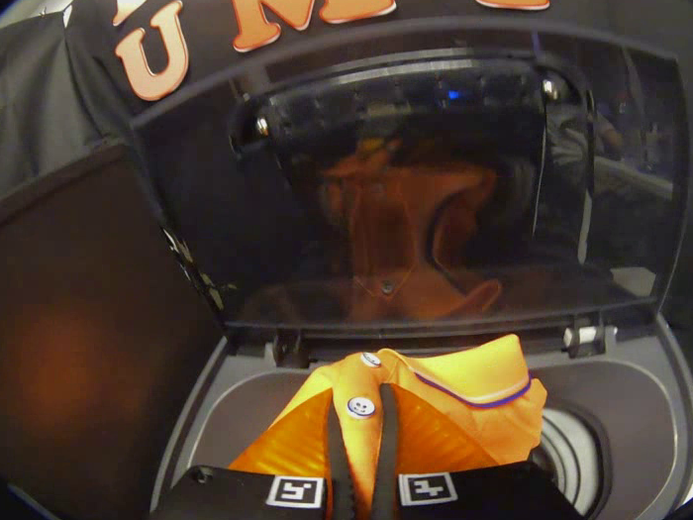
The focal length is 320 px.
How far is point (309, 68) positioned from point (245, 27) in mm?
224

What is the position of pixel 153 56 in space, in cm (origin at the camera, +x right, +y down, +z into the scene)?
(-56.6, -65.3, 58.5)

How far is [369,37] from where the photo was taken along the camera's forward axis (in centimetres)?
49.6

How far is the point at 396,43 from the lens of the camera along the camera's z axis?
49.4 cm

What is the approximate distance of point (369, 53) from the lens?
20.62 inches

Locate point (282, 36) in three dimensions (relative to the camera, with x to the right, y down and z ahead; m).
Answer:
(-0.153, -0.566, 0.524)

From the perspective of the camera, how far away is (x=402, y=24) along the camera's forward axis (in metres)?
0.460

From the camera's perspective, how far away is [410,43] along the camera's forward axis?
486 millimetres

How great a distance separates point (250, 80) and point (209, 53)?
16.4 centimetres

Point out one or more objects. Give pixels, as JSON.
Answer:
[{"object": "dark glass lid", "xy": [435, 189]}, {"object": "drum", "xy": [568, 467]}, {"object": "orange shirt", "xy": [449, 397]}, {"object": "dark panel", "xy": [49, 358]}]

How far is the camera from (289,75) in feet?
1.939

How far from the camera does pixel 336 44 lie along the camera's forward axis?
0.521 metres

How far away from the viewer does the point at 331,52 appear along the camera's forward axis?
53.8 cm
